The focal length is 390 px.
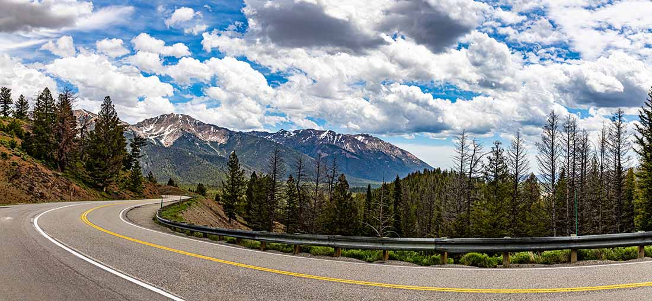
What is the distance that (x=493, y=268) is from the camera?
10766 millimetres

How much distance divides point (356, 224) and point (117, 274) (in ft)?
170

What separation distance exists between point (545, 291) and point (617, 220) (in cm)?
4311

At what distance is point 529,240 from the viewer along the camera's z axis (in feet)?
36.1

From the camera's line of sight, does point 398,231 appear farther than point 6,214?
Yes

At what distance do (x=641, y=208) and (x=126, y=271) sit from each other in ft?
134

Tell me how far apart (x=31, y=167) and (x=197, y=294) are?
4949cm

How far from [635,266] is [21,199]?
47.5m

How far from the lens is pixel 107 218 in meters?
23.8

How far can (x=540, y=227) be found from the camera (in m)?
42.8

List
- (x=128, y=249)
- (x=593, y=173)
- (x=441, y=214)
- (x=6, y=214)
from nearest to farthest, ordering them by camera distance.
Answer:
1. (x=128, y=249)
2. (x=6, y=214)
3. (x=593, y=173)
4. (x=441, y=214)

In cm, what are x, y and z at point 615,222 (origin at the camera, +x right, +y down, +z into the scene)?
(3102, 771, 4150)

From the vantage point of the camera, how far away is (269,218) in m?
52.8

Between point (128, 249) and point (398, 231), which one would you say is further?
point (398, 231)

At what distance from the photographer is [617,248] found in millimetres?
12266

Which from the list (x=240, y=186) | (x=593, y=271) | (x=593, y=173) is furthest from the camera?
(x=240, y=186)

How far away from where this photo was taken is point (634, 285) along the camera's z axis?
25.9 ft

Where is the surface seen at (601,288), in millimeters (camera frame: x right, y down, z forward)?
(5487, 2740, 7703)

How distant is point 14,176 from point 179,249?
129 ft

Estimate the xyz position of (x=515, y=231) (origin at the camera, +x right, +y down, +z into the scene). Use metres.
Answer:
(17.68, 7.53, 36.06)

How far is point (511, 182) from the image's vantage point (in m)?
36.4

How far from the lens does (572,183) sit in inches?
1469

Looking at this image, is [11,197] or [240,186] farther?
[240,186]
